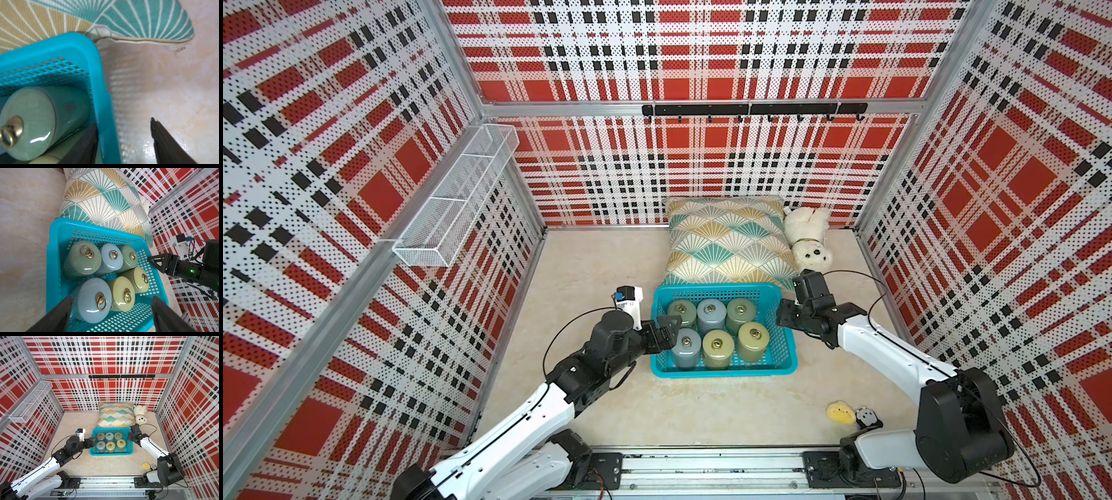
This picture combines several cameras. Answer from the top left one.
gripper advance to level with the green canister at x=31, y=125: 1.3 centimetres
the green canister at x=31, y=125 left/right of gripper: Left
